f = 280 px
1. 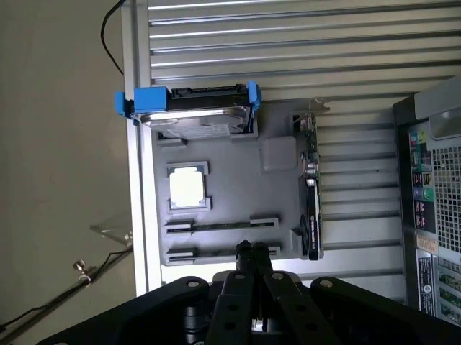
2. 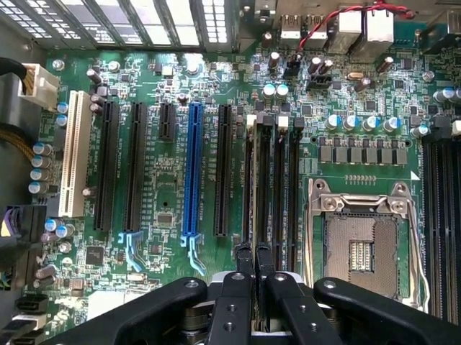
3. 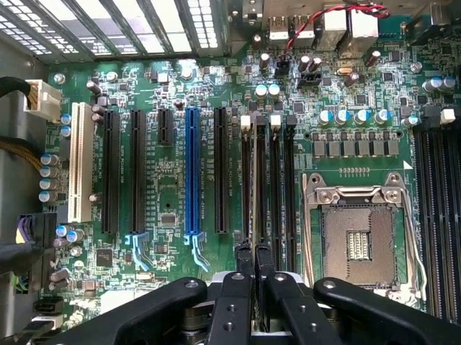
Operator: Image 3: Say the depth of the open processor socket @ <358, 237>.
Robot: 19.7 centimeters
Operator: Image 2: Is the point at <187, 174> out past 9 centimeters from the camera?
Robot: yep
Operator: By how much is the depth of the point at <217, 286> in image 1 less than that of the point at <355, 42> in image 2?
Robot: 7.9 centimeters
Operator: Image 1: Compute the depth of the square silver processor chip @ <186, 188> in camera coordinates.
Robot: 36.2 centimeters
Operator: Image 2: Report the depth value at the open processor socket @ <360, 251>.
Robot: 19.0 centimeters
